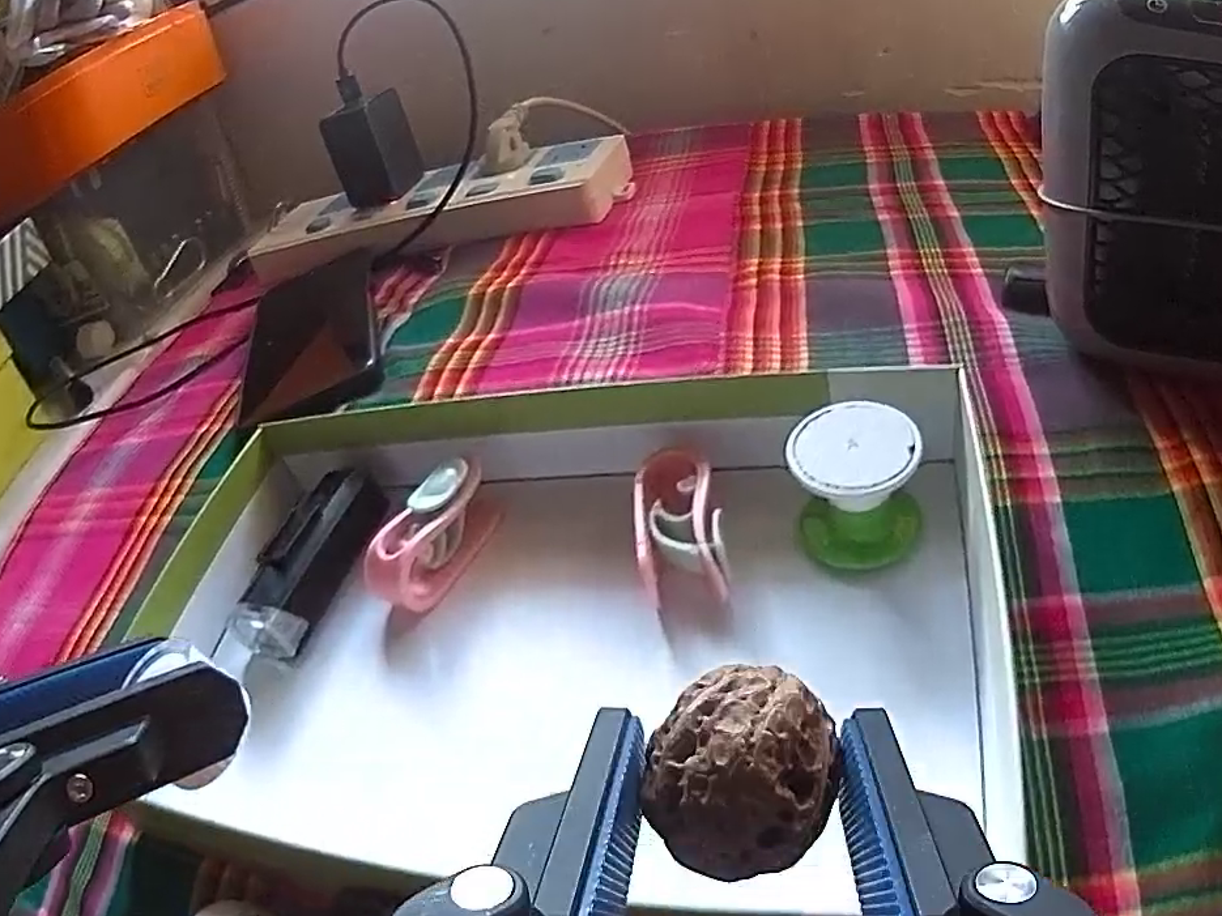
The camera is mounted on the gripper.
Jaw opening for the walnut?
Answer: A gripper closing on the walnut needs an opening of about 1.1 inches.
